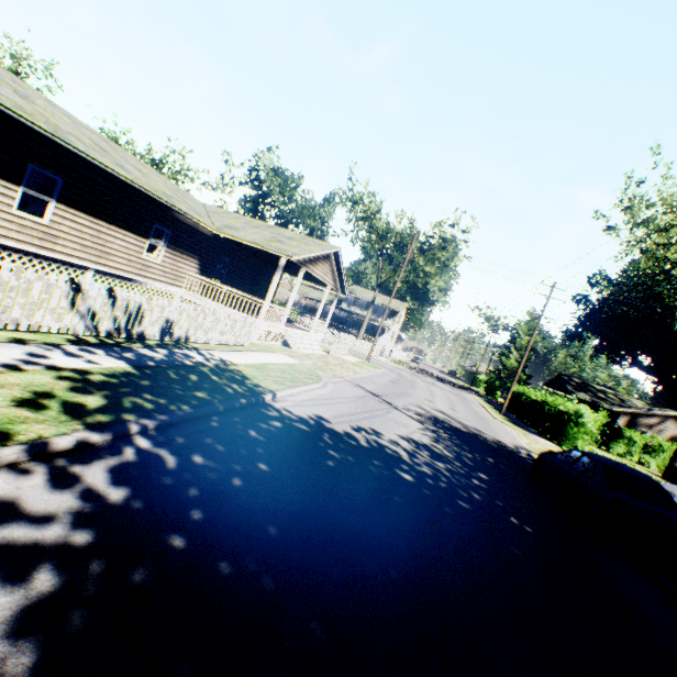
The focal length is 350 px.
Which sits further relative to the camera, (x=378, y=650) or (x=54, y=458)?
(x=54, y=458)

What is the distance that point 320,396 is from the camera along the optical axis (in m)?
11.4

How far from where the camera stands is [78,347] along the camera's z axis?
7021 mm

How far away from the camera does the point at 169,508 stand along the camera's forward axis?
369cm

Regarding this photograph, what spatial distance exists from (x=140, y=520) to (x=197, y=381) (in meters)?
4.58

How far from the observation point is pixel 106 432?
4.42 metres

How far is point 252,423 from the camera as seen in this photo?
22.6ft

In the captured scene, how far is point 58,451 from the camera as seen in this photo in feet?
12.7

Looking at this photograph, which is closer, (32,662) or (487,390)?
(32,662)

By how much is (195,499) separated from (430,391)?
24.5 metres

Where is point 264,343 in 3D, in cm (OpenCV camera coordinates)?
(-389, 25, 1839)

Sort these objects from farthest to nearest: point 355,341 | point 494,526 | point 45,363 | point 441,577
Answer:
point 355,341 > point 494,526 > point 45,363 > point 441,577

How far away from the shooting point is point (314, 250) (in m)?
19.0

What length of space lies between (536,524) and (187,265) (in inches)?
705

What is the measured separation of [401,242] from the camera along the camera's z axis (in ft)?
159

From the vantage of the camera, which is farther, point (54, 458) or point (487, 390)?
point (487, 390)

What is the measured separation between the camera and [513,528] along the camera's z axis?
668 cm

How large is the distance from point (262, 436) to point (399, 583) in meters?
3.39

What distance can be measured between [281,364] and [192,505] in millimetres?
9947

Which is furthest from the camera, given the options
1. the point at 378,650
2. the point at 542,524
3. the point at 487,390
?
the point at 487,390

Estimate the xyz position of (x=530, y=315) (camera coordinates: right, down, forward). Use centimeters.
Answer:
(3710, -438, 6813)

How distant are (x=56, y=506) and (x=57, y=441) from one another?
0.98 meters

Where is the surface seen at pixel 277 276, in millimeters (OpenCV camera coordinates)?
(-2968, -3015, 17035)
